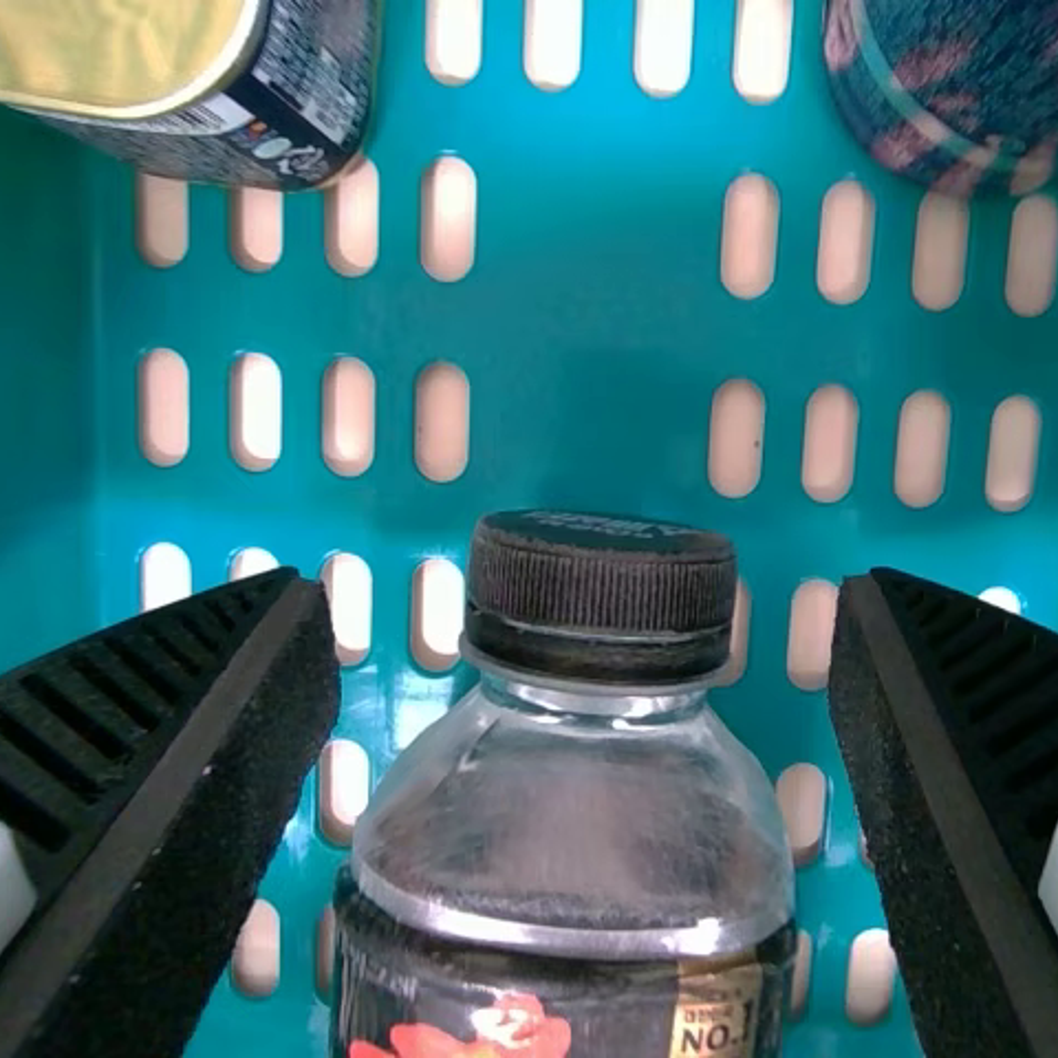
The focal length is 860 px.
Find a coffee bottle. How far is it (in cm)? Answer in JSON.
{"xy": [569, 838], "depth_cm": 10.9}
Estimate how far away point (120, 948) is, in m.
0.067
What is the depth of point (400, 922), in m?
0.106
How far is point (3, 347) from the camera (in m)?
0.143
